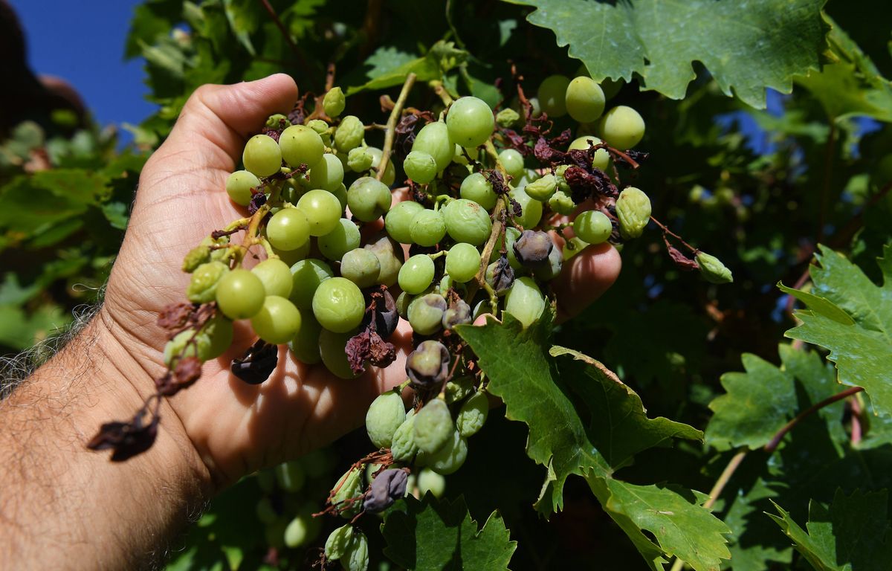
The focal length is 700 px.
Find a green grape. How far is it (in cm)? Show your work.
Position in the image: (384, 418)
Opposite edges: (375, 447), (393, 391)
Apparent size = sqrt((393 - 375)**2 + (447 - 391)**2) = 59 px
True size ~ 2.0 cm
Depth = focal length * true size / apparent size = 700 * 2.0 / 59 = 23.7 cm
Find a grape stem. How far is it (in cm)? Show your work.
Position in the image: (393, 125)
Opposite edges: (377, 178), (409, 73)
Apparent size = sqrt((409 - 377)**2 + (178 - 73)**2) = 110 px
True size ~ 4.4 cm
Depth = focal length * true size / apparent size = 700 * 4.4 / 110 = 28.0 cm
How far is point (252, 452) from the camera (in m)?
0.29
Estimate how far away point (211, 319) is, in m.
0.20
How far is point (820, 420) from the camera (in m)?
0.31
